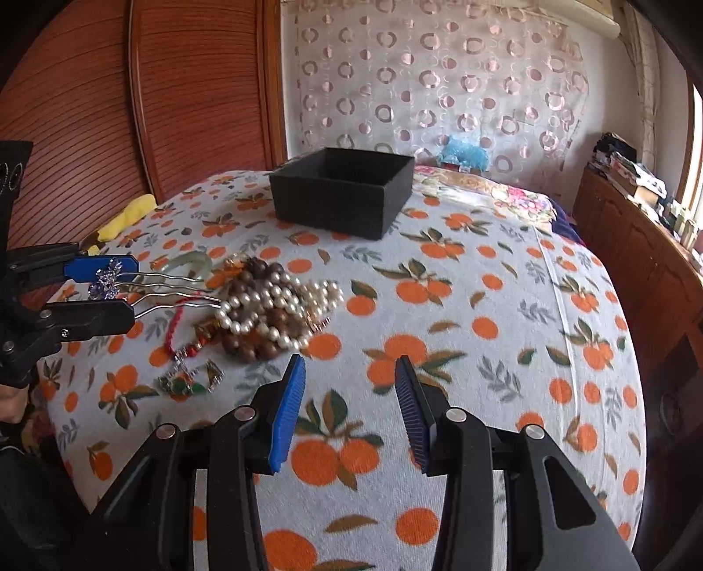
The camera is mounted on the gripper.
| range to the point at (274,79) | 163 cm |
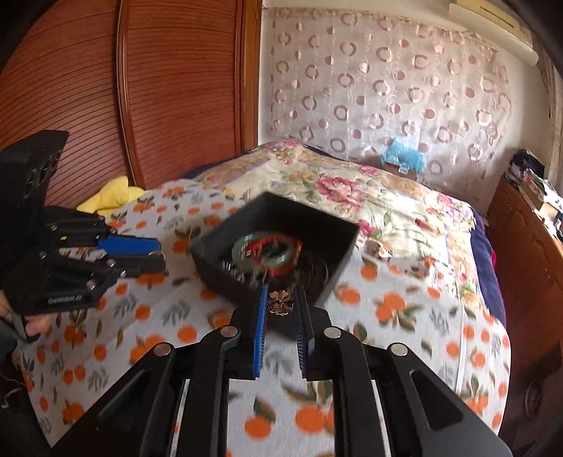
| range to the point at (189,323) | 19 cm |
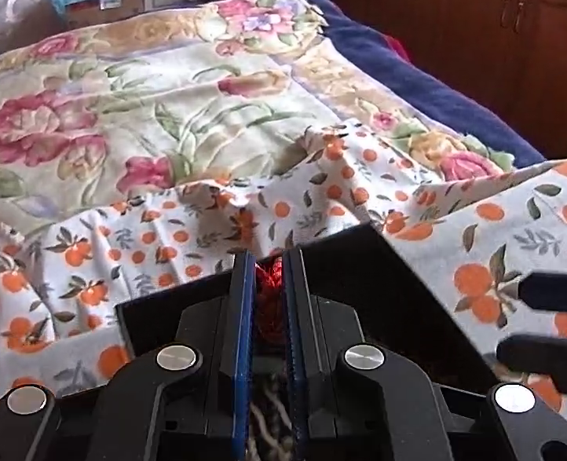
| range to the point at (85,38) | 108 cm |
